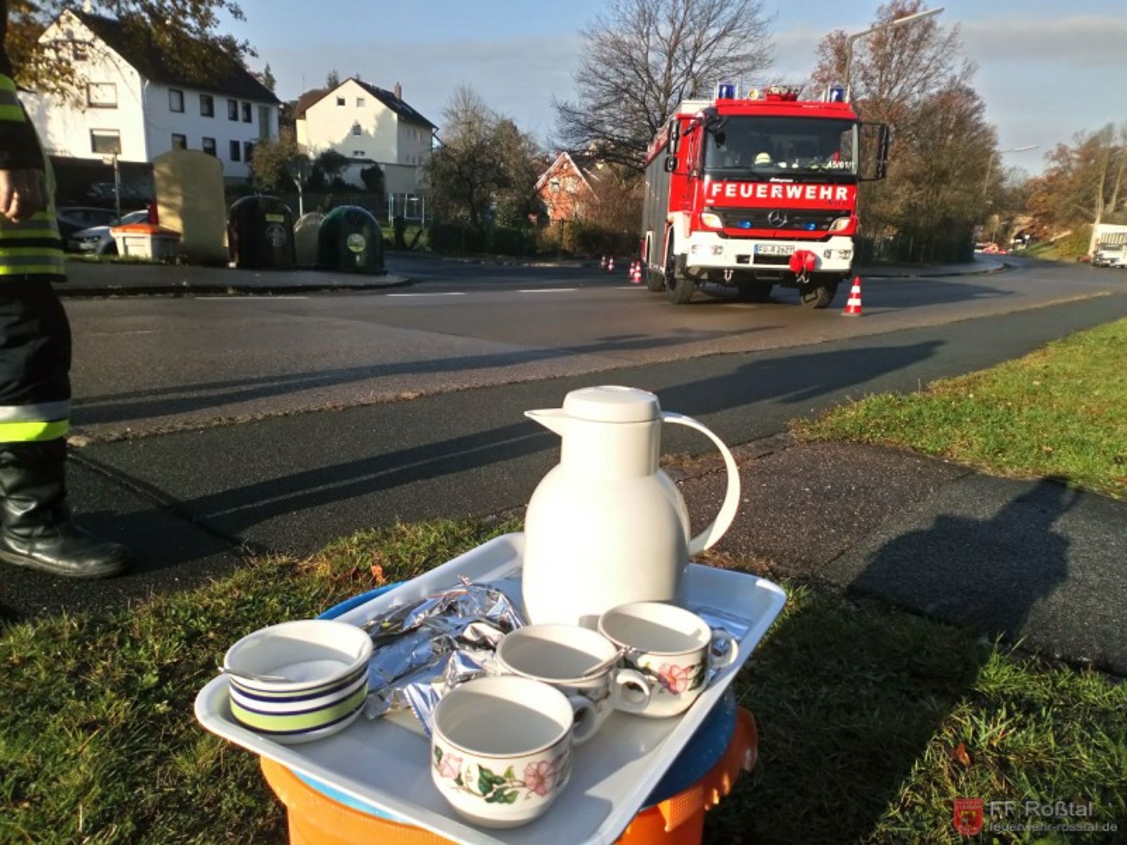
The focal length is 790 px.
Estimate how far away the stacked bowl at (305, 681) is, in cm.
107.6
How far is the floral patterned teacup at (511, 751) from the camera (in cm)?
95.6
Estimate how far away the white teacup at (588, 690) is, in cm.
115.3
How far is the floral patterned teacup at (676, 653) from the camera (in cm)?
121.5
